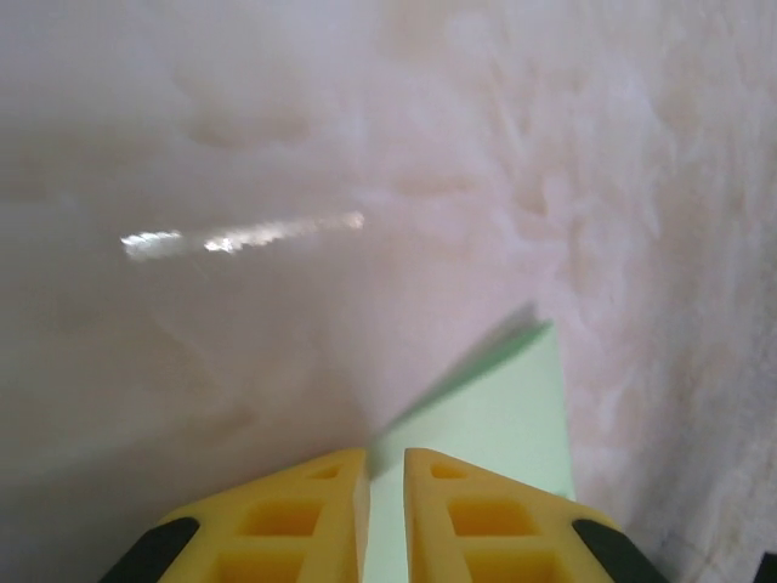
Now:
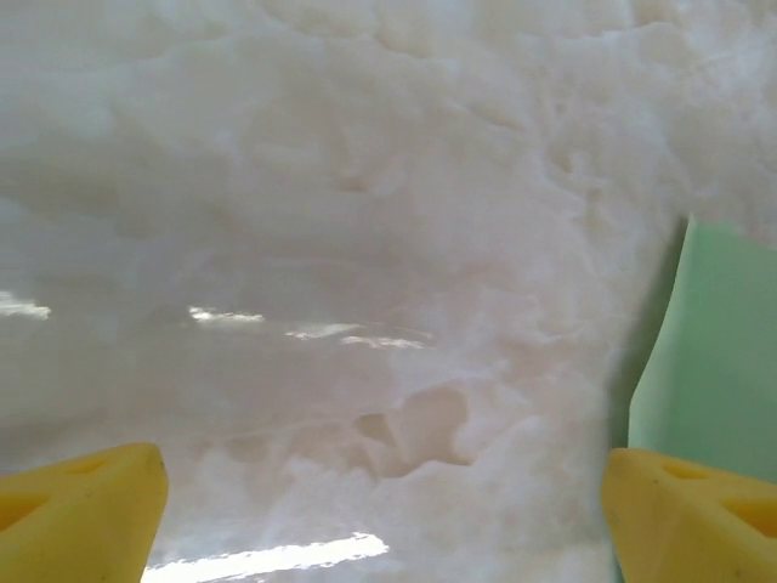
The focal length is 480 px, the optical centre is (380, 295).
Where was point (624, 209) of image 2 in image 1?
[610, 225]
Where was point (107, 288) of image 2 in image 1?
out of view
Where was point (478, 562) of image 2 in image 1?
out of view
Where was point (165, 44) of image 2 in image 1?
out of view
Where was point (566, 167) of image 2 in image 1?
[540, 208]
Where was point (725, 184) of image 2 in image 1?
[709, 130]
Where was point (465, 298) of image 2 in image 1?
hidden
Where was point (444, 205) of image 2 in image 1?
[386, 363]
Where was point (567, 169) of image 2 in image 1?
[542, 210]
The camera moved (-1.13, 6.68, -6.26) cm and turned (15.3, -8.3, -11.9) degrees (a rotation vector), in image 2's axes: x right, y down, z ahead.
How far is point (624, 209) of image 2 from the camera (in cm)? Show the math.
In image 1: (610, 225)
Lens distortion: small
With the camera's turn undone = (610, 225) rotated by (-15.3, 8.3, 11.9) degrees = (702, 415)
Shift in y = 415 − 209 = 206 px
Pixels from centre = 415 − 295 = 120 px
Depth = (focal length × move down − pixels from centre × move ahead) / shift = (480 × 6.68 − 120 × (-6.26)) / 206 = (3206.4 − (-751.2)) / 206 = 3957.6 / 206 = 19.2 cm
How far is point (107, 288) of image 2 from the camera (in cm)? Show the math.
In image 1: out of view, so can't triangulate
Depth by eye ≈ 10.6 cm
